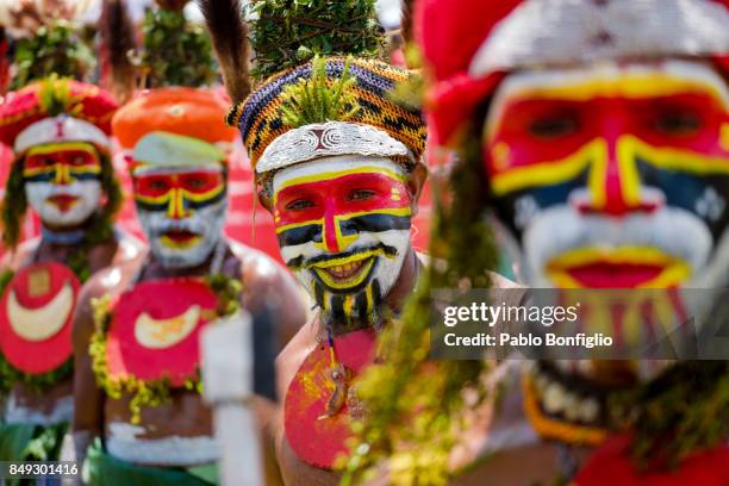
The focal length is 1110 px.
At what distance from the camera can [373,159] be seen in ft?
9.36

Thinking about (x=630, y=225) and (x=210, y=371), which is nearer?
(x=210, y=371)

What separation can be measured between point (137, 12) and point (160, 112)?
1.08m

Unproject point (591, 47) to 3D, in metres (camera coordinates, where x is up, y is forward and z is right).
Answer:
(0.28, 1.59, 0.32)

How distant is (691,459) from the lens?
1.59m

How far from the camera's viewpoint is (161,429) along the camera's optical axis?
4.34 meters

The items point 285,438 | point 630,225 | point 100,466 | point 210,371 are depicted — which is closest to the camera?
point 210,371

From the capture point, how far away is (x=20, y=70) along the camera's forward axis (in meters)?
5.59

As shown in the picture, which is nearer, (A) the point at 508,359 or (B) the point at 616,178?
(B) the point at 616,178

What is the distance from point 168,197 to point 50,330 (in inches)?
41.6

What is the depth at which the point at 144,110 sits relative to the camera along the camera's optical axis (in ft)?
15.5

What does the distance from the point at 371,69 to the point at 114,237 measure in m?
2.93

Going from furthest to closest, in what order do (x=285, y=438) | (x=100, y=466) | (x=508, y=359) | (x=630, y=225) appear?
(x=100, y=466)
(x=285, y=438)
(x=508, y=359)
(x=630, y=225)

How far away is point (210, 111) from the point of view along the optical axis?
185 inches

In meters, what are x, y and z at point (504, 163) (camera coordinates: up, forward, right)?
(0.12, 1.66, 0.21)

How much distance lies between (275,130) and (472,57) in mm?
1228

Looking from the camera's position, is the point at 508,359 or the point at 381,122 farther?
the point at 381,122

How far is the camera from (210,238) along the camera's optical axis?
186 inches

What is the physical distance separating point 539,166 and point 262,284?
2.96 metres

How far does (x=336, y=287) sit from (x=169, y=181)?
205 centimetres

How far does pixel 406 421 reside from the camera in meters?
1.81

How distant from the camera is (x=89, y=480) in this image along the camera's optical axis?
4.59 meters

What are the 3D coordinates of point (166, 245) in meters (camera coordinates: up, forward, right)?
(-0.01, 4.70, -0.84)
